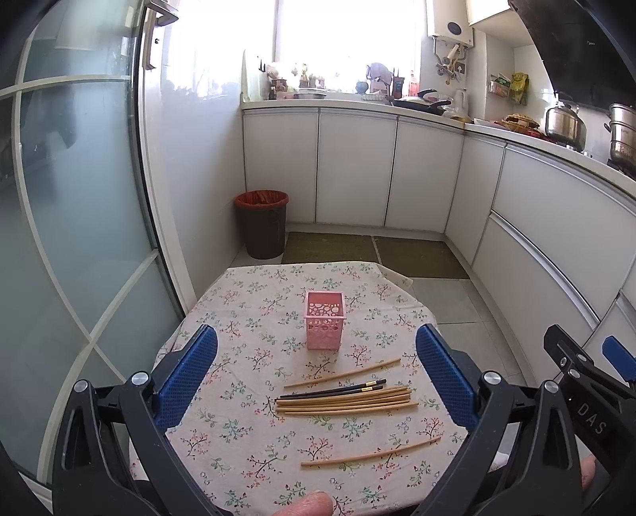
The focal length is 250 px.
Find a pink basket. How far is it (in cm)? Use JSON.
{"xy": [321, 332], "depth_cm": 45.0}
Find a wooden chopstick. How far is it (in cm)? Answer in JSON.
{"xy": [409, 447], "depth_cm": 29.9}
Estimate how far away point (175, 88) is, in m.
0.509
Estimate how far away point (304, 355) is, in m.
0.471
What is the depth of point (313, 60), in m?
1.369
